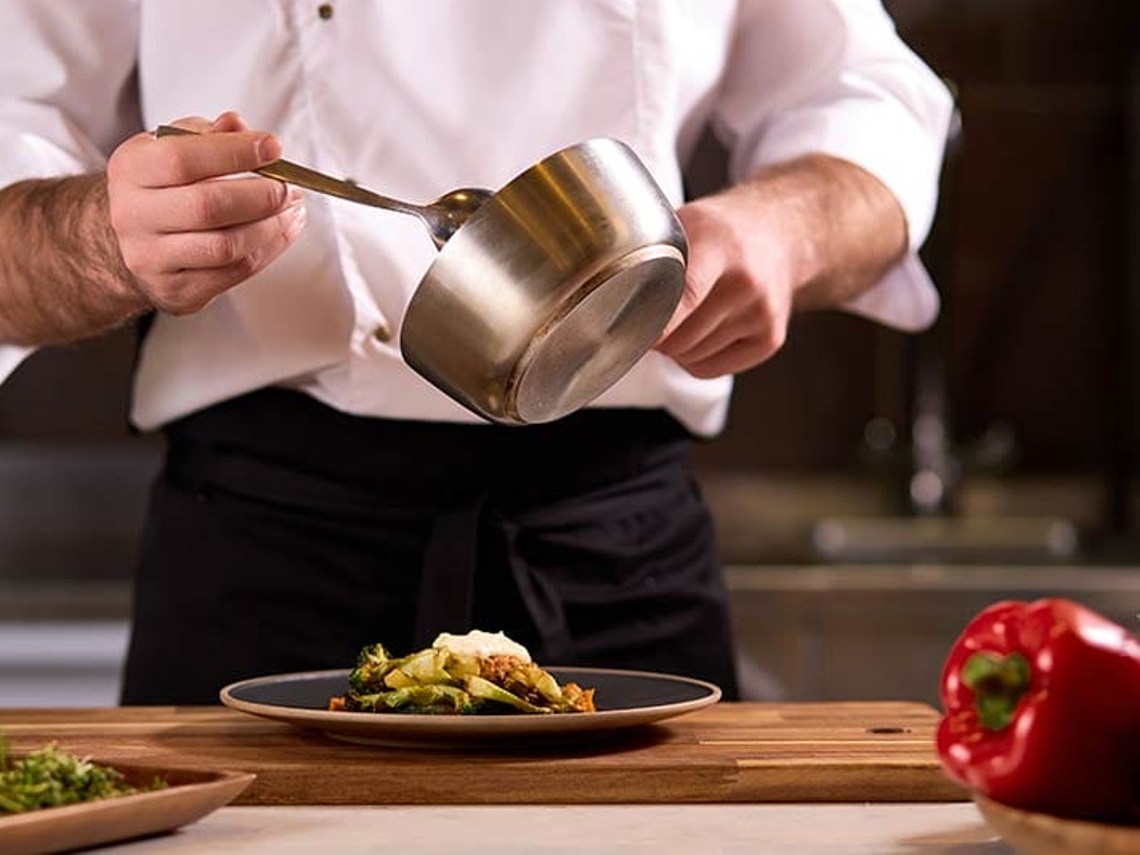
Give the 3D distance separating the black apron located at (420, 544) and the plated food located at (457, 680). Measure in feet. Approximately 1.2 feet.
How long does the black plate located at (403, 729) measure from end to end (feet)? It's about 0.9 feet long.
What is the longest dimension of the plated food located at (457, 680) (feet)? I make the plated food located at (457, 680) about 0.4 feet.
